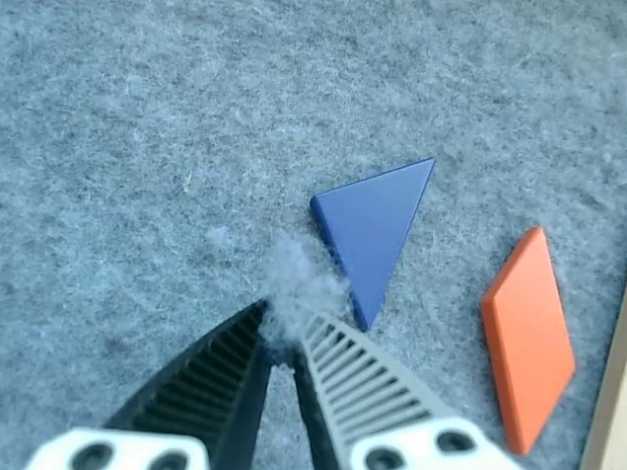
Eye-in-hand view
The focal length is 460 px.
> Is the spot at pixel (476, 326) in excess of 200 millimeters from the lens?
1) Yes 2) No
2
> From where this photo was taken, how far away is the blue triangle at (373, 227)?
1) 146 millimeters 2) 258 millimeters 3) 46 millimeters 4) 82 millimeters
1
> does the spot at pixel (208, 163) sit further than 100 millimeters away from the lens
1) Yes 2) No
1
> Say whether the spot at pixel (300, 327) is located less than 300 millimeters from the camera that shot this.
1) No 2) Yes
2
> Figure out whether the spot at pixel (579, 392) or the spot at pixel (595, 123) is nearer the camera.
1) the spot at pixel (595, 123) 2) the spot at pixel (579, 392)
2
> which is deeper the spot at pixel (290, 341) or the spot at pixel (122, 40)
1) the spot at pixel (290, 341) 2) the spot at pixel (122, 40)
2
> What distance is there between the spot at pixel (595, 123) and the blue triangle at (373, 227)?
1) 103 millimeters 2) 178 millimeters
1
